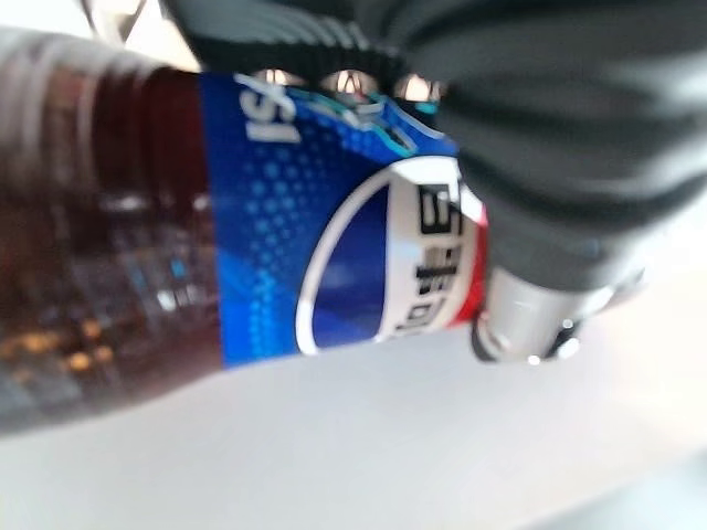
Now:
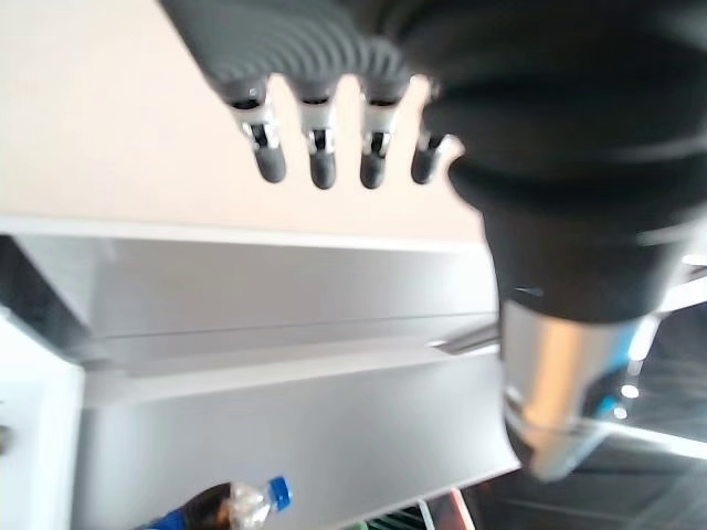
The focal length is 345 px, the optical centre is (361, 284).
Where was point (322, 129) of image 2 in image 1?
moved
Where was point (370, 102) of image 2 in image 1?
moved
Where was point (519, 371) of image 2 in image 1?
on the gripper
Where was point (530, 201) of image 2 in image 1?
on the gripper
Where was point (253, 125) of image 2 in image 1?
moved
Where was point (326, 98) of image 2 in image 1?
moved
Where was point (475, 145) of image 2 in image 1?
on the gripper
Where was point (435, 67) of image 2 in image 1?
on the gripper
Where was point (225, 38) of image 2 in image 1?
moved
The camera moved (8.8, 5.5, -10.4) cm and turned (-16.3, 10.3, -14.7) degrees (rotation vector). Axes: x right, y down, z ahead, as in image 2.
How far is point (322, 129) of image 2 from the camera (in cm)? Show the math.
In image 1: it moved, so can't triangulate
Depth ≈ 15.7 cm
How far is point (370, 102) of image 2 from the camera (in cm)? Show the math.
In image 1: it moved, so can't triangulate
Depth ≈ 14.1 cm
